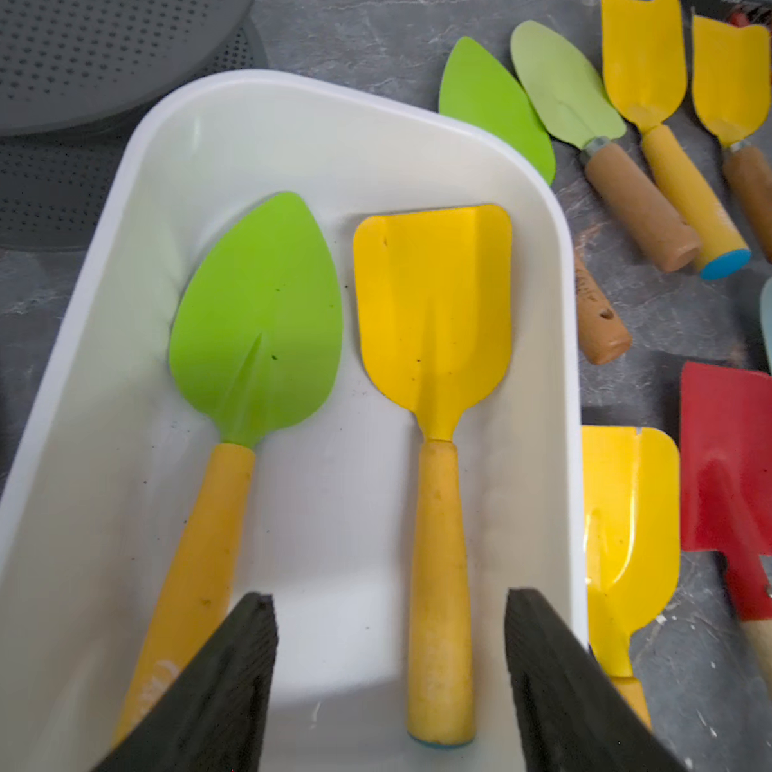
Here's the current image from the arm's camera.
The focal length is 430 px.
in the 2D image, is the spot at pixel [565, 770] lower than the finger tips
yes
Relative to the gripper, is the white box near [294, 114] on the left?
yes
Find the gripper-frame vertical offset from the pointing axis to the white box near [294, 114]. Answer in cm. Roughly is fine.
up: 10 cm
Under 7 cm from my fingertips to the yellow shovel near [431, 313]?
no
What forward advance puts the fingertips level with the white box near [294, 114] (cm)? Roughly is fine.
13 cm
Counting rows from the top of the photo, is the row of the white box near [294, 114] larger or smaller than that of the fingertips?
smaller
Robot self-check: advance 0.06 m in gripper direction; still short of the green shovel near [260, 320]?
yes
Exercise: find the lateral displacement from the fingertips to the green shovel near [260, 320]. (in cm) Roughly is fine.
left: 5 cm
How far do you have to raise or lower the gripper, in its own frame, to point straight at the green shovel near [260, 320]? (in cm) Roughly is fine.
up: 2 cm
